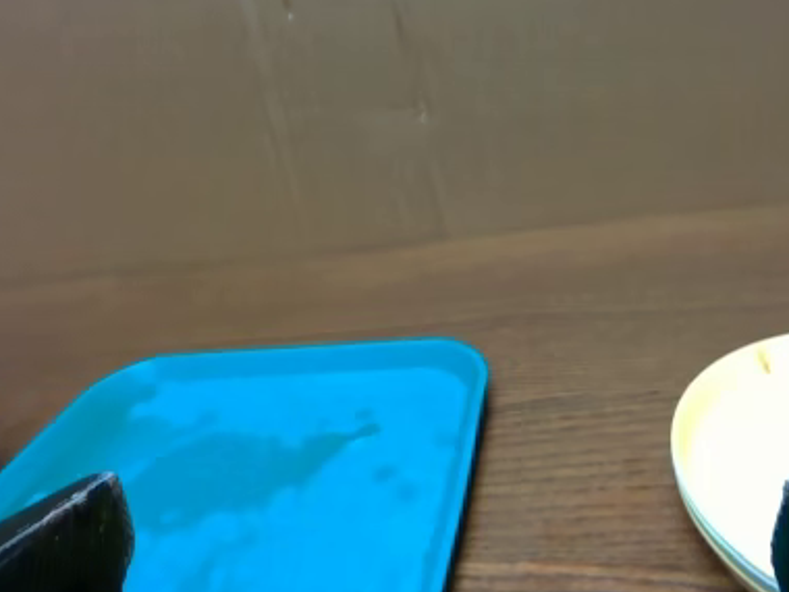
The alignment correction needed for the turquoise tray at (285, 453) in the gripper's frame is 9.8 cm to the left and 19.6 cm down.
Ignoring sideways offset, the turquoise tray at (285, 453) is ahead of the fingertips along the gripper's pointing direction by 24.2 cm.
